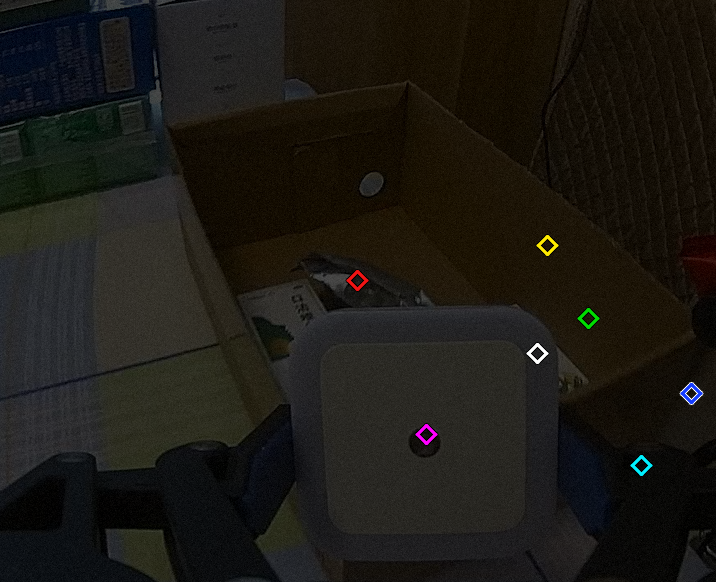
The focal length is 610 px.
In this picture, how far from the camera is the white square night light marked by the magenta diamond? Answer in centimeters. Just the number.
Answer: 13.1
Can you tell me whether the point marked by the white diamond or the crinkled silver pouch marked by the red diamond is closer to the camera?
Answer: point marked by the white diamond
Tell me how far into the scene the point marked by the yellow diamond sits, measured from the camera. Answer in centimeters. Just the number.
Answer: 39.3
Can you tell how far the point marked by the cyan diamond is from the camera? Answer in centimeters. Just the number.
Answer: 9.3
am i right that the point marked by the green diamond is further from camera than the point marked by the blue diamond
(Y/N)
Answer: N
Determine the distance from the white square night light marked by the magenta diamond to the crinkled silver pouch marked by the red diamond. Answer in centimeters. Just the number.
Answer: 30.1
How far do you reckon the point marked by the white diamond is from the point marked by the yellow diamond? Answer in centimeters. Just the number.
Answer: 28.2
